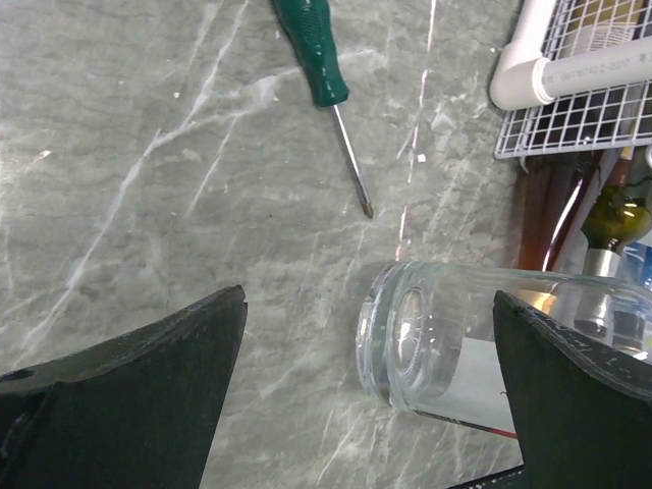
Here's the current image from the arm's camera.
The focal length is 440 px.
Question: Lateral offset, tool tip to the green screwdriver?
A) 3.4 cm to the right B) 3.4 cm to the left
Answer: B

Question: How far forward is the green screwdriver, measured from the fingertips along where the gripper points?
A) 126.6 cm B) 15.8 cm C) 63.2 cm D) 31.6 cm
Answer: B

